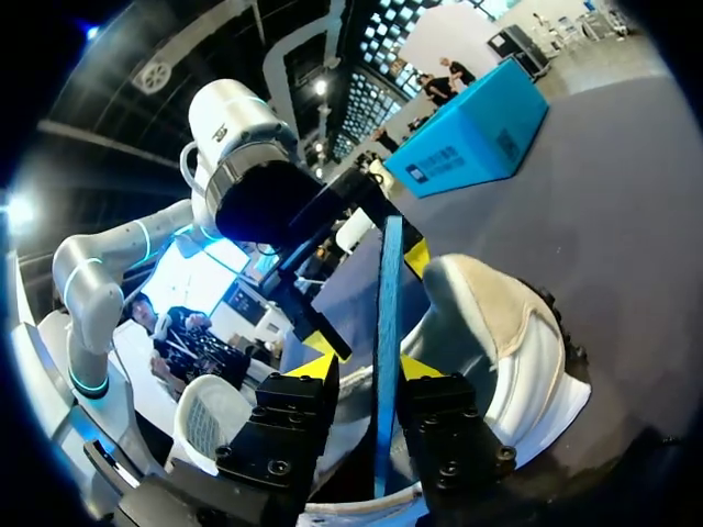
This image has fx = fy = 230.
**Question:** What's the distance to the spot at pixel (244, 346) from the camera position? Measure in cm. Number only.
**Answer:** 311.6

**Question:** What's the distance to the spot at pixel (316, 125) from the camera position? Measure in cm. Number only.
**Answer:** 618.2

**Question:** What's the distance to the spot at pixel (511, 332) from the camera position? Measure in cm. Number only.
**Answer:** 6.5

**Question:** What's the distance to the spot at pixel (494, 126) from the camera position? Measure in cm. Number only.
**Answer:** 27.3

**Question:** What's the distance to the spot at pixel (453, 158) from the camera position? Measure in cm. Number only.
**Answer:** 37.2

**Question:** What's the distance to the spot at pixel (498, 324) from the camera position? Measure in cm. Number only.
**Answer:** 6.7

